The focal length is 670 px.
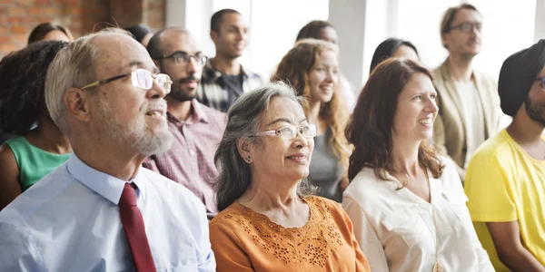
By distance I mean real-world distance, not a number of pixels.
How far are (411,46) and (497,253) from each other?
1.46 m

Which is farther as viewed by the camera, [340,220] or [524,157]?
[524,157]

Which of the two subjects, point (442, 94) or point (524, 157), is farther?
point (442, 94)

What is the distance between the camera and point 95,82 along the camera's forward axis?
5.06 ft

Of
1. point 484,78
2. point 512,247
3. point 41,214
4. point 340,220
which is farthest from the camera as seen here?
point 484,78

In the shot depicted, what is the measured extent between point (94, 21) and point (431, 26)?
3769mm

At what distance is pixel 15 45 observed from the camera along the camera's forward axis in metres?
6.28

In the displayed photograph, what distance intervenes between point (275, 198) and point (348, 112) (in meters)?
1.36

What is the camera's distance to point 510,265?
250 centimetres

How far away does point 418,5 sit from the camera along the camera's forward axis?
4449 millimetres

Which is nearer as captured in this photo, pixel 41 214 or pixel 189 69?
pixel 41 214

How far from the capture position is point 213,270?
1696 millimetres

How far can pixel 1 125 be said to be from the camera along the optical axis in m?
2.29

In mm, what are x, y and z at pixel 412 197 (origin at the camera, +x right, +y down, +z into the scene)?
(481, 210, 2307)

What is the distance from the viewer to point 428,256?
2.20 metres

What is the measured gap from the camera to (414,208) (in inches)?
89.8

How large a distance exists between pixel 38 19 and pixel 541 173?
5.18 meters

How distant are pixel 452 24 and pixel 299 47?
937 millimetres

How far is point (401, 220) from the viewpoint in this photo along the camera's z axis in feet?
7.25

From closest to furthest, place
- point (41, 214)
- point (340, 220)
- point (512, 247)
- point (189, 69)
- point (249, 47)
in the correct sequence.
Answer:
point (41, 214) → point (340, 220) → point (512, 247) → point (189, 69) → point (249, 47)

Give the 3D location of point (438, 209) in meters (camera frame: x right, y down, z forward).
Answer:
(0.57, 0.26, 2.32)

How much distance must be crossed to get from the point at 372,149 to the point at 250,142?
1.81 ft

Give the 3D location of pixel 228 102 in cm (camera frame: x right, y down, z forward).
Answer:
(-25, -19, 377)
